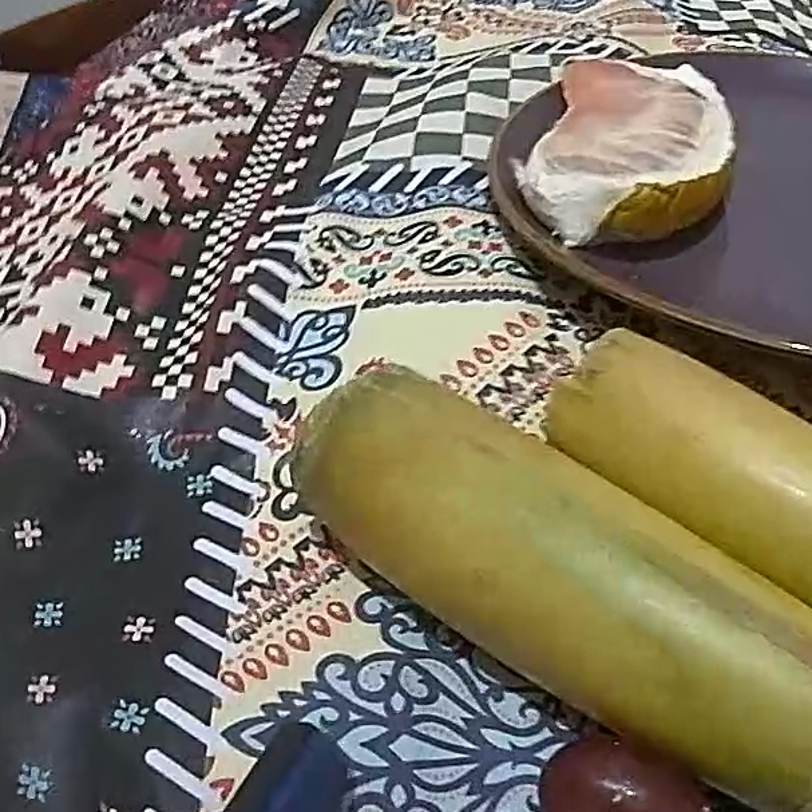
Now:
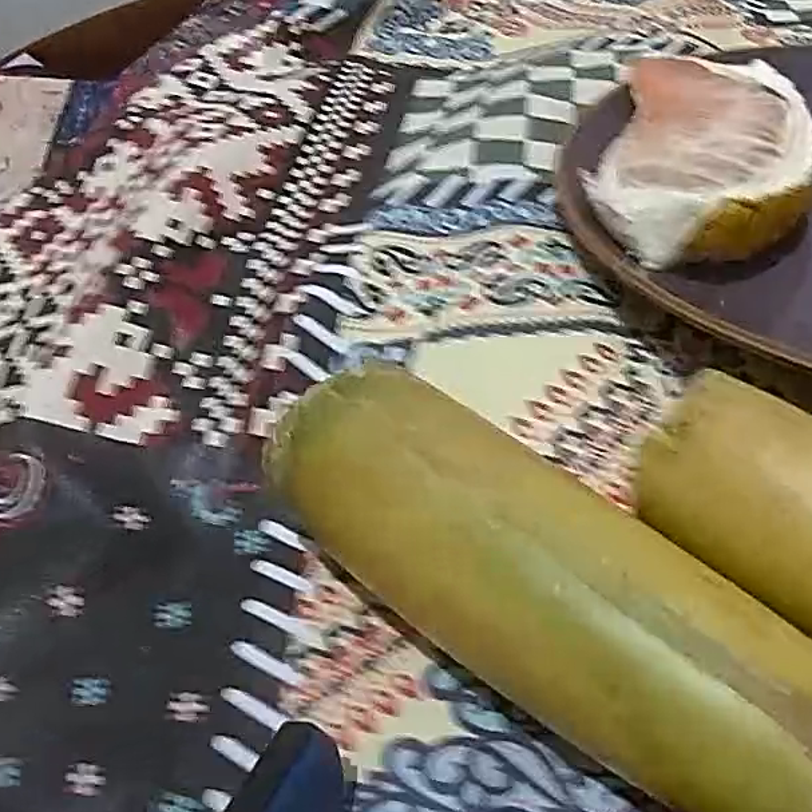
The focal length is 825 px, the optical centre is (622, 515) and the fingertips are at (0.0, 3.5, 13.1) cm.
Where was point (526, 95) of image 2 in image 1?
[465, 93]
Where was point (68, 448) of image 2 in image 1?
[34, 398]
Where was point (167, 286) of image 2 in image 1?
[129, 257]
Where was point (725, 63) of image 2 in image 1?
[653, 67]
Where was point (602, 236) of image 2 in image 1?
[528, 217]
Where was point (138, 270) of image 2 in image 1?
[103, 241]
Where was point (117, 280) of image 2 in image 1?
[83, 249]
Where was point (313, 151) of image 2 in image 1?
[266, 141]
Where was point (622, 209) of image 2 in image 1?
[548, 193]
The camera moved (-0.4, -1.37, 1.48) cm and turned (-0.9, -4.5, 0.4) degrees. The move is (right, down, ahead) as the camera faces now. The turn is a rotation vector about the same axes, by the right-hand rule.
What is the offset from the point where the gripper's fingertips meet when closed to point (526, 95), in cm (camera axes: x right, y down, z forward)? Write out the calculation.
Same point in image 1: (465, 93)
Lens distortion: too large to triangulate
Depth by eye ≈ 23.7 cm
Right of the camera ≈ -3.1 cm
Down from the camera ≈ -13.3 cm
From the fingertips = (right, down, depth) - fingertips = (-3.1, -13.3, 23.7) - (0.0, 3.5, 13.1) = (-3.1, -16.8, 10.6) cm
Between the fingers? no
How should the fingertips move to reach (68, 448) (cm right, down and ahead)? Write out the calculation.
Same point in image 1: (34, 398)
Lens distortion: too large to triangulate
Depth by eye ≈ 14.3 cm
Right of the camera ≈ -11.5 cm
Down from the camera ≈ -1.4 cm
From the fingertips = (right, down, depth) - fingertips = (-11.5, -1.4, 14.3) - (0.0, 3.5, 13.1) = (-11.5, -4.9, 1.2) cm
Between the fingers? no
